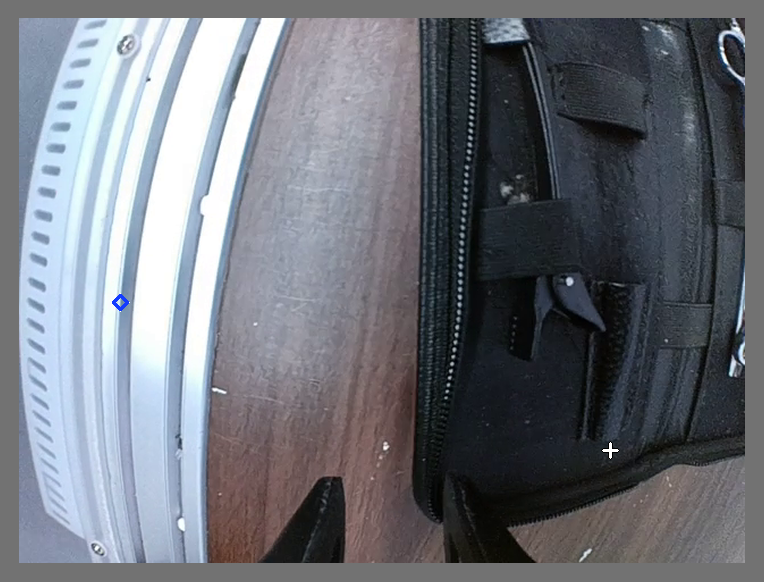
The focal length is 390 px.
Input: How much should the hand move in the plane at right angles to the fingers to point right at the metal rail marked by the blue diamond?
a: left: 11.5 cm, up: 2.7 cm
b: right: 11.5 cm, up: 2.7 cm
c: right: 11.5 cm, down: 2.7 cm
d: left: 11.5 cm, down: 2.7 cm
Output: a
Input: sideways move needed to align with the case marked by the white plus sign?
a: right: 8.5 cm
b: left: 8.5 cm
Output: a
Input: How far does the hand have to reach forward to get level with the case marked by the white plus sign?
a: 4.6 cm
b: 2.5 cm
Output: b
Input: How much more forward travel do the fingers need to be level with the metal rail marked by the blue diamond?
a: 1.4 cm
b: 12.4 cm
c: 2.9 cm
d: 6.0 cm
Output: d
